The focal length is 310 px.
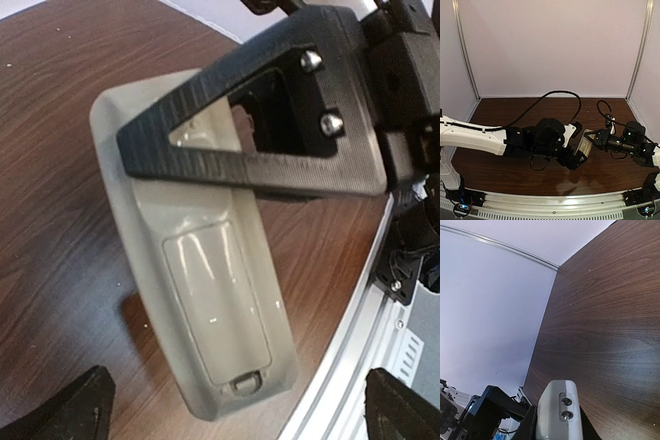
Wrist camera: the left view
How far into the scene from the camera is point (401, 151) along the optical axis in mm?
80

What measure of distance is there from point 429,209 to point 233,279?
325 mm

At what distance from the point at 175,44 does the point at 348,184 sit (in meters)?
0.456

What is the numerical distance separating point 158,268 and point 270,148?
0.206 ft

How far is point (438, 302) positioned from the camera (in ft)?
1.120

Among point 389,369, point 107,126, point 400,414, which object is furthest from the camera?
point 389,369

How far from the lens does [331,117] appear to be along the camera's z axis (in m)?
0.084

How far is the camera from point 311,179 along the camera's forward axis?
0.086 m

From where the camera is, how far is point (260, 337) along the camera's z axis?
0.327 ft

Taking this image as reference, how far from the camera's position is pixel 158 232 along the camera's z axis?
9.2 centimetres

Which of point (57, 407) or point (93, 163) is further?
point (93, 163)

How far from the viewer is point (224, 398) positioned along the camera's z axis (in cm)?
9.9

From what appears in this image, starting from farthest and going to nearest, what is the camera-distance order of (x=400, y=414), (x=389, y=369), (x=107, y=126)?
(x=389, y=369)
(x=107, y=126)
(x=400, y=414)

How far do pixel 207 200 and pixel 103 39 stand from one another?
0.449m

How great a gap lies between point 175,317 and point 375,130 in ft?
0.281

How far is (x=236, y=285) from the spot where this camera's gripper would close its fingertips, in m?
0.035

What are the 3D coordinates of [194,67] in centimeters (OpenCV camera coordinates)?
(-3.9, -22.5, 41.8)

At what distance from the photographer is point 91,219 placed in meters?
0.272

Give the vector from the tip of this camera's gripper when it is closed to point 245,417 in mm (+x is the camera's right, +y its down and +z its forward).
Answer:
(14, 113, 135)

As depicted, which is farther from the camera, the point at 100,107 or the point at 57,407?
the point at 100,107

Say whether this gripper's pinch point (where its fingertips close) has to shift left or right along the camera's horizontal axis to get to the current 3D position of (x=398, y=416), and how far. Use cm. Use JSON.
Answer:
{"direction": "right", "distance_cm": 4.4}

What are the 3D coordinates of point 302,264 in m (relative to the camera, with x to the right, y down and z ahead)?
(0.087, 0.046, 0.313)

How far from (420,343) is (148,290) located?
0.364 m

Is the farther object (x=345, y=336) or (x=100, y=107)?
(x=345, y=336)

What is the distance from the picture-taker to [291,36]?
0.081m

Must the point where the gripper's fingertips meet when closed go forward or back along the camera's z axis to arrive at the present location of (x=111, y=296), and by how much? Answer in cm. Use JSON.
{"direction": "forward", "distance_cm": 15.5}

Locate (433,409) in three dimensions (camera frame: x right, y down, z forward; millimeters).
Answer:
(56, 50, 56)
